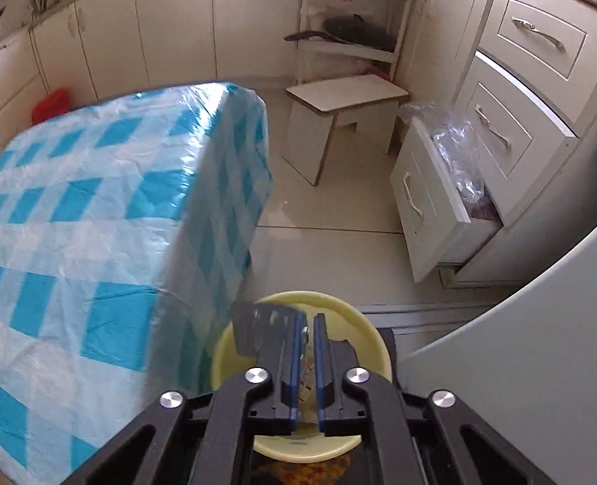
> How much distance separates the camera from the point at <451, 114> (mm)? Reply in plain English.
Somewhere near 477 millimetres.
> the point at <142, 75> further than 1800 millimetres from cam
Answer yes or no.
No
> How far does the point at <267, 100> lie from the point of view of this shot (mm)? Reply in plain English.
1074 millimetres from the camera.
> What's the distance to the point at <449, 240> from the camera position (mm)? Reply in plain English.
About 428 millimetres from the camera.
